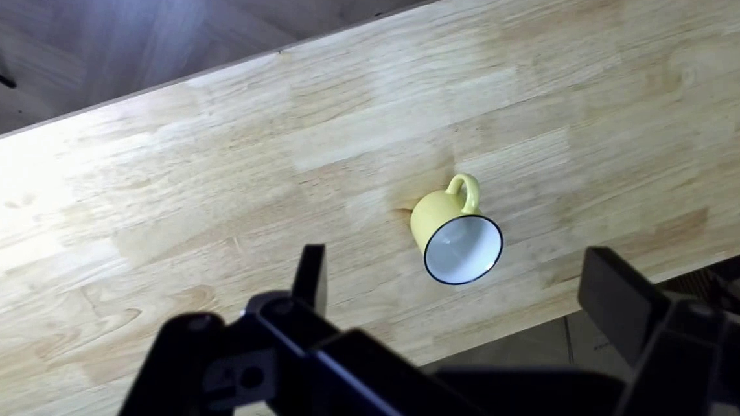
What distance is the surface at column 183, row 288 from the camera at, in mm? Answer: 603 millimeters
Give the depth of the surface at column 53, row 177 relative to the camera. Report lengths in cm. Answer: 51.1 centimeters
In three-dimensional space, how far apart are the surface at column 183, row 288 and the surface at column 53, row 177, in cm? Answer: 19.3 centimeters
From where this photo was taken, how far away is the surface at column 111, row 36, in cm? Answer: 111.6 centimeters
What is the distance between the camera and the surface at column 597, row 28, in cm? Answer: 55.4 centimeters
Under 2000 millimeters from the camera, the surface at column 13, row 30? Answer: Yes
